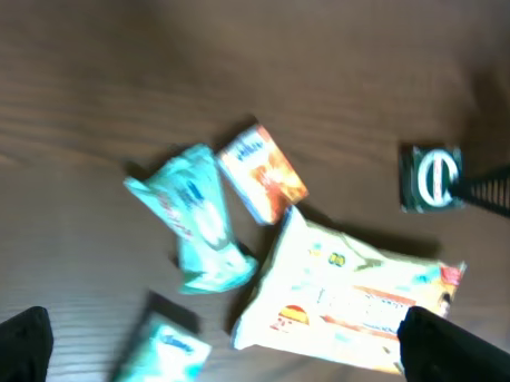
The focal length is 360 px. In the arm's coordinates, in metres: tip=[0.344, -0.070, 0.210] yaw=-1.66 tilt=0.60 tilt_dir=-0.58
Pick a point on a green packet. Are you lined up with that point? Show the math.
Green packet: pixel (182, 193)
Spot straight below the gripper: (140, 254)
Gap right in the image ≈ 0.029 m
Gap up in the image ≈ 0.051 m
Image right, in the arm's axes = (cos(yaw), sin(yaw)) = (cos(-1.66), sin(-1.66)) = (-0.089, -0.996)
Image up, in the arm's axes = (-sin(yaw), cos(yaw)) = (0.996, -0.089)
Move = gap right × image right + gap up × image up = 0.029 × (-0.089, -0.996) + 0.051 × (0.996, -0.089) = (0.048, -0.033) m
New position = tip + move = (0.344, -0.070) + (0.048, -0.033) = (0.392, -0.103) m
Distance to move = √(0.048² + (-0.033)²) = 0.058 m
Lined up (within 0.02 m)? 0.058 ≥ 0.02, so no
